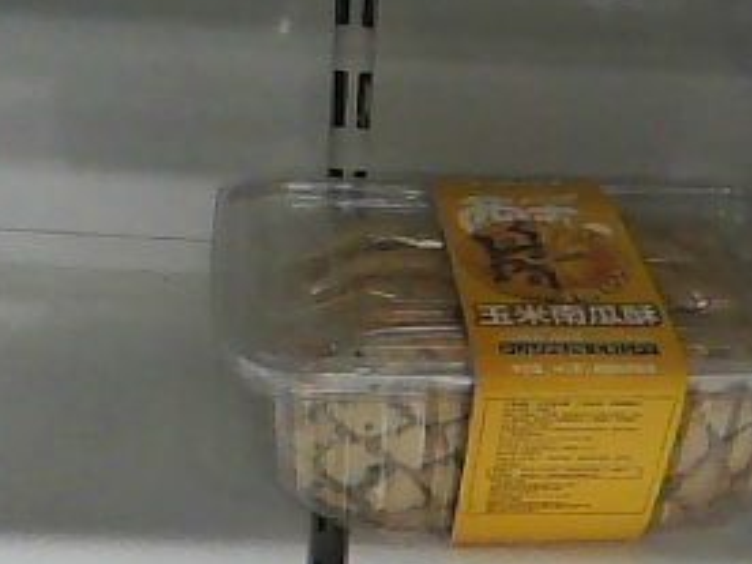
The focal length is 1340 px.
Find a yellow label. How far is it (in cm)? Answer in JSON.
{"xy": [576, 352], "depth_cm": 44.8}
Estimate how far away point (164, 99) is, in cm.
61.6
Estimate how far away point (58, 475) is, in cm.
52.2
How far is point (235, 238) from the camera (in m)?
0.517
